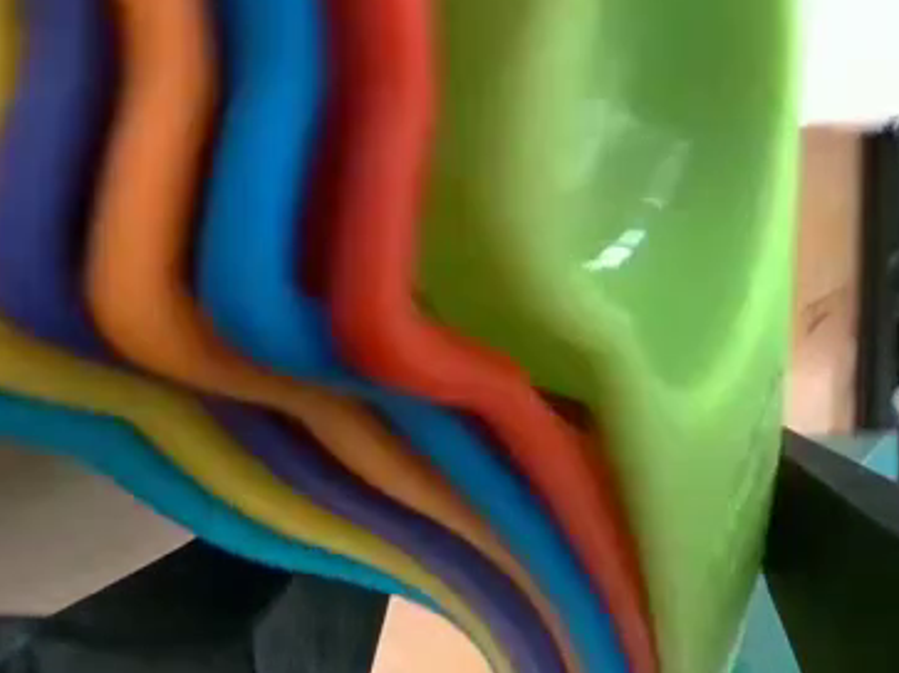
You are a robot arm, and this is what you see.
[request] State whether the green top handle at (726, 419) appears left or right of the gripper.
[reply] right
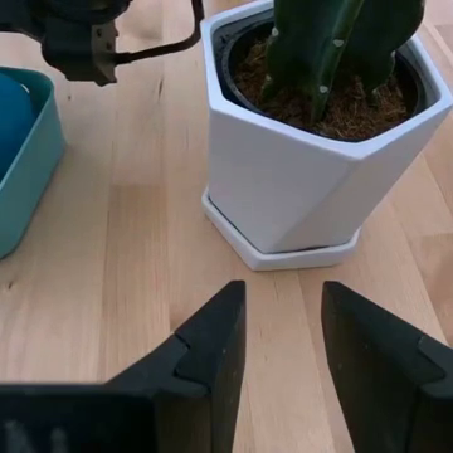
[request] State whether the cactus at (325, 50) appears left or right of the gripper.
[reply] right
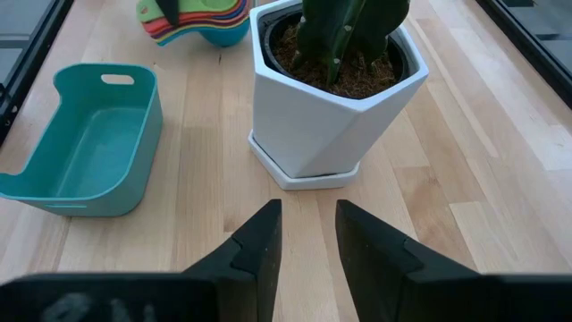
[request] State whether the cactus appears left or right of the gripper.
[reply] right
